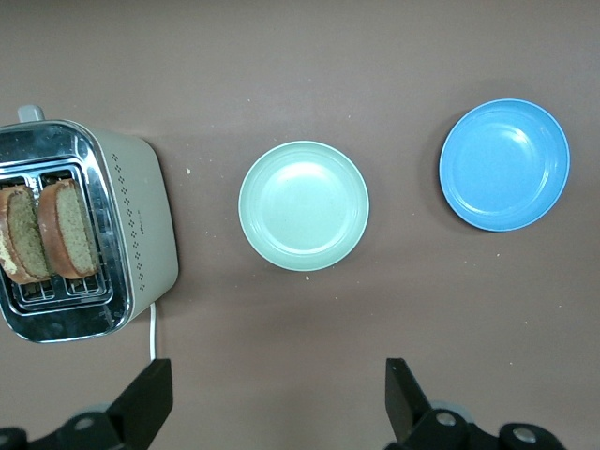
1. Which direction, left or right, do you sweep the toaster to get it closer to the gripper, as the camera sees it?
Right
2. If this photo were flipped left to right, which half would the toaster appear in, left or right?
Right
